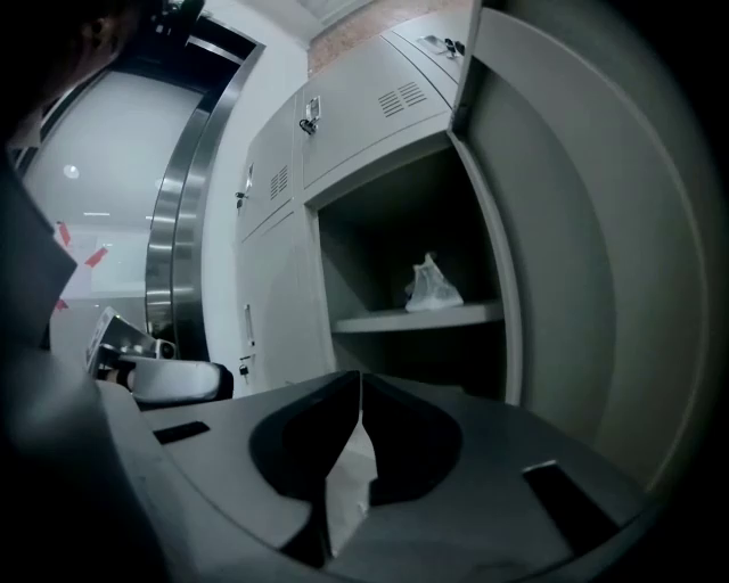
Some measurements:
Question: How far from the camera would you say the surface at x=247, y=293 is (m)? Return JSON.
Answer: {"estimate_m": 0.396}

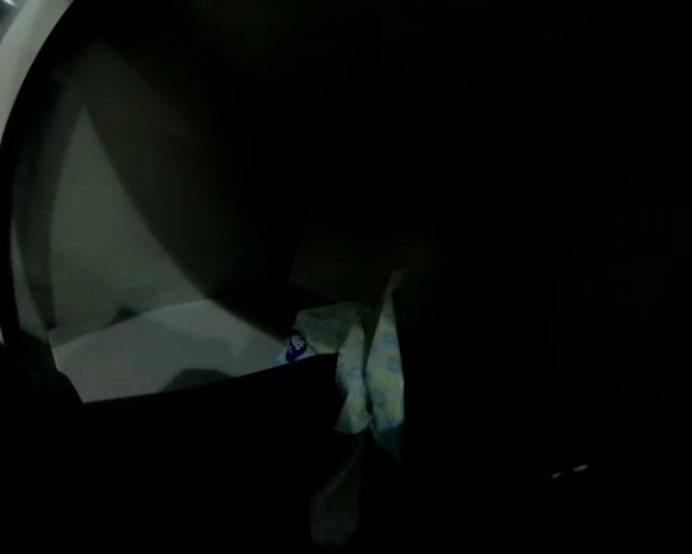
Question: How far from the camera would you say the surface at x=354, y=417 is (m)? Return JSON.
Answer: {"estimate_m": 0.094}

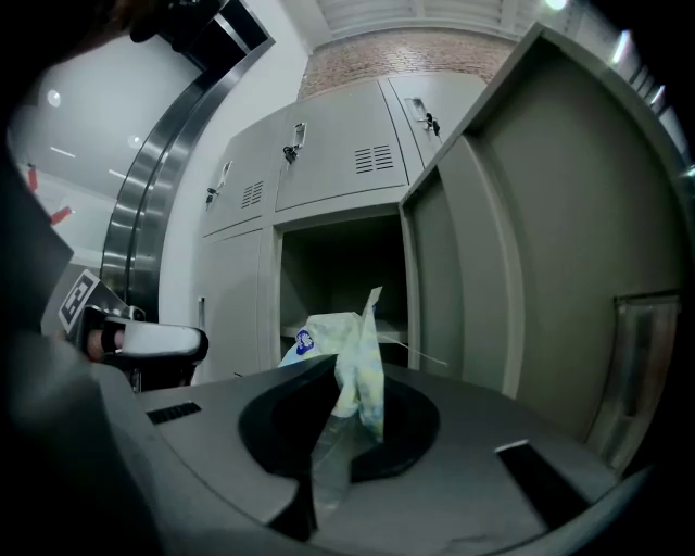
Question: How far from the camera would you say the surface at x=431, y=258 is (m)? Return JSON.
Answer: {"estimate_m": 0.191}

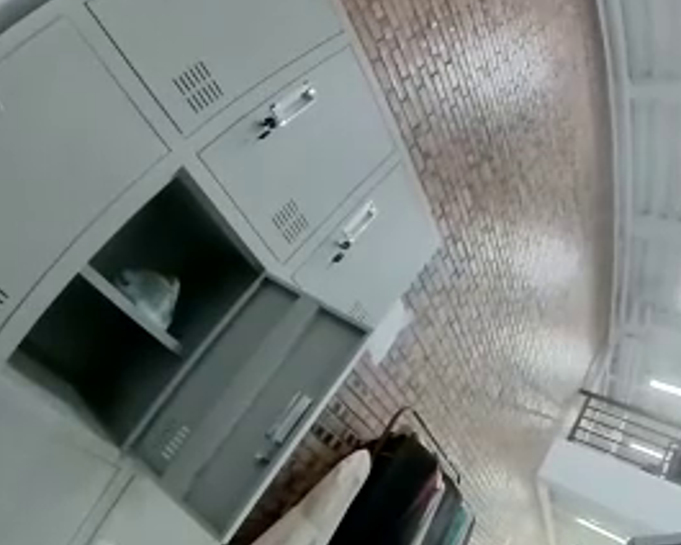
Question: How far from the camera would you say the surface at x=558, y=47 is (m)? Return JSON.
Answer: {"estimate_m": 2.522}

